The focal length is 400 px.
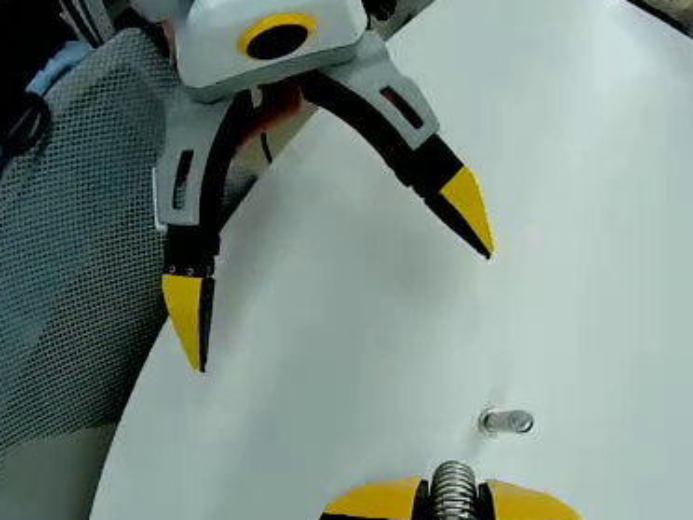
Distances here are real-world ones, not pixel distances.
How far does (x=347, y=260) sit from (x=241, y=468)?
0.500 ft

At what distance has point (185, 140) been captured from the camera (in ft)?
0.551

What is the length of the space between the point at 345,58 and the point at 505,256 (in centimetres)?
16.8

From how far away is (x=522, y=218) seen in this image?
264mm

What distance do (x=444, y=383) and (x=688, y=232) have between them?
25.6cm

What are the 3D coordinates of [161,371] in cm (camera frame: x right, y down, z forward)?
(-13.3, 7.2, 24.7)

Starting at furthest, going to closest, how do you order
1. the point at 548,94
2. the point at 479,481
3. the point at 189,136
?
1. the point at 548,94
2. the point at 479,481
3. the point at 189,136

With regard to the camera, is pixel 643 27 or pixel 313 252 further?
pixel 643 27

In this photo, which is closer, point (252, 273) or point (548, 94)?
point (252, 273)

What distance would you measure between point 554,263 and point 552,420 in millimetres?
109

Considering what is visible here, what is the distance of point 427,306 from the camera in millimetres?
245

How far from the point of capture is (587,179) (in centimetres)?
27.3

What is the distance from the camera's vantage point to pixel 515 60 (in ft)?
1.107

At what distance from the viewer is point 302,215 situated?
0.921 feet

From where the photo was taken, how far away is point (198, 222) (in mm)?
169

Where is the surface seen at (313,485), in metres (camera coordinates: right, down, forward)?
(-0.026, 0.132, 0.209)

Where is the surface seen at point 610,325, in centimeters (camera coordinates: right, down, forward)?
(18.0, 4.4, 22.5)

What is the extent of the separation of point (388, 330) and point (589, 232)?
0.554ft

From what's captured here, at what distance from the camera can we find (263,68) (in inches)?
5.66

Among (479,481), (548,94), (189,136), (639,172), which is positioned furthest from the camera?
(548,94)

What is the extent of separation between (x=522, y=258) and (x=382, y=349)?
0.376ft

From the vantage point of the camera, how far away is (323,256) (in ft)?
0.874
